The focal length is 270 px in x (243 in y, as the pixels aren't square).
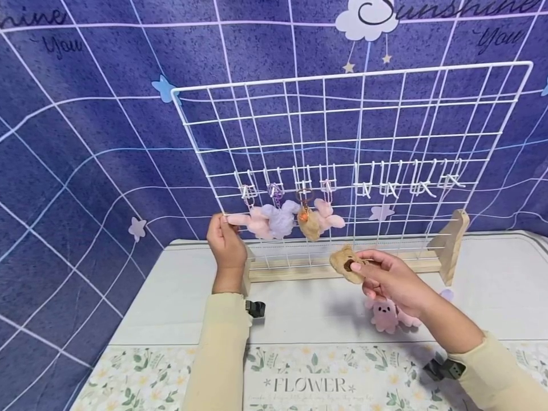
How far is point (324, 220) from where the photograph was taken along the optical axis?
18.88 inches

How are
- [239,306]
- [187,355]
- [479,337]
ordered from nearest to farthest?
1. [479,337]
2. [239,306]
3. [187,355]

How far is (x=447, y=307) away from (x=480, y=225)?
42.5cm

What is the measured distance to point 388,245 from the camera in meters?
0.714

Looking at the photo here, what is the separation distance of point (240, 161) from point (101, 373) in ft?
1.693

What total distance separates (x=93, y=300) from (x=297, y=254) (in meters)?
0.405

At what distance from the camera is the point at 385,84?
384mm

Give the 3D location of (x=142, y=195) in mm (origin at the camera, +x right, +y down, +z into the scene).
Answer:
(-305, -27, 684)

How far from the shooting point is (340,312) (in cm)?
55.5

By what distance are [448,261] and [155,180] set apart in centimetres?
66.8

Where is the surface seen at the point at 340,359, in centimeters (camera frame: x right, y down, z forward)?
(12.2, 31.3, 48.7)

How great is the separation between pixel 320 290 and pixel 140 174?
1.607 ft

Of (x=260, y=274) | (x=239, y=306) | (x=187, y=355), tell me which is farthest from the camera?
(x=260, y=274)

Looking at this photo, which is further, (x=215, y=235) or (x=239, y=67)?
(x=215, y=235)

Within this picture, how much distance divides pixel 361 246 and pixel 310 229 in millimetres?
310

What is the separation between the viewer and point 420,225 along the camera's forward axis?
2.296 ft

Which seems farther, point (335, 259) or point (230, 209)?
point (230, 209)

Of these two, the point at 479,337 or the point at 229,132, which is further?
the point at 229,132

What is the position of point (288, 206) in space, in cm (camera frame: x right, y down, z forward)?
(2.6, 0.3, 48.0)

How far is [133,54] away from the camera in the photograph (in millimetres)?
439

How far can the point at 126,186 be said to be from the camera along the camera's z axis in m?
0.651

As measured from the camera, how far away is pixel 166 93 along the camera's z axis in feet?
1.558

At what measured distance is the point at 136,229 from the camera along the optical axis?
699 millimetres
